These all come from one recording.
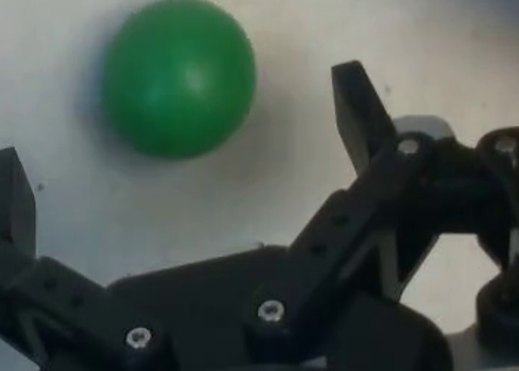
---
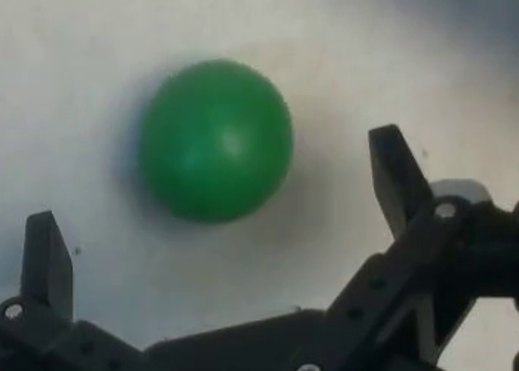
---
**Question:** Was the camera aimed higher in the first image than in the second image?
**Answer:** no

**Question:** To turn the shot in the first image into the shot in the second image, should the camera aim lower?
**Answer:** no

